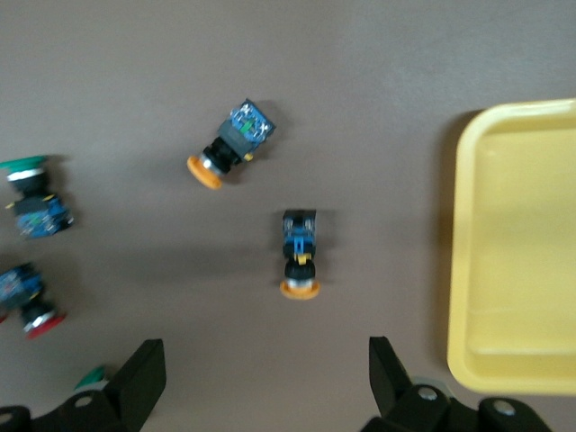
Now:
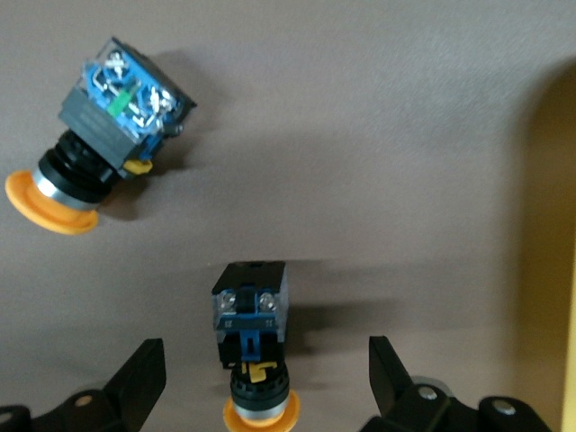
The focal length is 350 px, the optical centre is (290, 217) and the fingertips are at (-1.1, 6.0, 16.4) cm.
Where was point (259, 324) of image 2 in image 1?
[304, 234]
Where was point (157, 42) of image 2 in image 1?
[258, 96]
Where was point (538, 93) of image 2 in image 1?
[446, 129]
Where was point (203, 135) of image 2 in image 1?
[278, 142]
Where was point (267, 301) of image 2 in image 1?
[308, 224]
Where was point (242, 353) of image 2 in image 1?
[294, 250]
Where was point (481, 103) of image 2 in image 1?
[419, 132]
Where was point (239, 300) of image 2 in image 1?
[295, 223]
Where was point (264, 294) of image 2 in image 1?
[307, 220]
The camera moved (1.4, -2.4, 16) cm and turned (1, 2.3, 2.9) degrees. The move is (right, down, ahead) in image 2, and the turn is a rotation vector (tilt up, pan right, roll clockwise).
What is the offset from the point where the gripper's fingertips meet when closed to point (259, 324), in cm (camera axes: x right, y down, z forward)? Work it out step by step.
Match in image 1: (304, 234)
Lens distortion: small
With the camera's turn undone = (304, 234) rotated by (-1, -2.3, -2.9) degrees = (291, 240)
Parallax in y = 240 - 324 = -84 px
Pixels from centre = 240 - 217 = 23 px
Depth = (focal length × move down - pixels from centre × move ahead) / parallax = (350 × (-2.4) - 23 × 16) / (-84) = (-840 - 368) / (-84) = -1208 / (-84) = 14.4 cm
Right of the camera = (x - centre x) × depth / focal length = (259 - 290) × 14.4 / 350 = -1.3 cm
Down from the camera = (y - centre y) × depth / focal length = (324 - 217) × 14.4 / 350 = 4.4 cm
Offset = (right, down, depth) - fingertips = (-1.3, 4.4, 14.4) - (-1.1, 6.0, 16.4) = (-0.2, -1.6, -2.0) cm
Between the fingers? maybe
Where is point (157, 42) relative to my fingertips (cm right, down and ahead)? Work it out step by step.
Match in image 1: (258, 96)
Lens distortion: small
With the camera's turn undone = (258, 96) rotated by (-1, -2.3, -2.9) degrees = (238, 104)
Parallax in x = 238 - 157 = 81 px
Pixels from centre = 238 - 290 = -52 px
Depth = (focal length × move right - pixels from centre × move ahead) / parallax = (350 × 1.4 - (-52) × 16) / 81 = (490 - (-832)) / 81 = 1322 / 81 = 16.3 cm
Right of the camera = (x - centre x) × depth / focal length = (157 - 290) × 16.3 / 350 = -6.2 cm
Down from the camera = (y - centre y) × depth / focal length = (42 - 217) × 16.3 / 350 = -8.2 cm
Offset = (right, down, depth) - fingertips = (-6.2, -8.2, 16.3) - (-1.1, 6.0, 16.4) = (-5.1, -14.2, -0.1) cm
Between the fingers? no
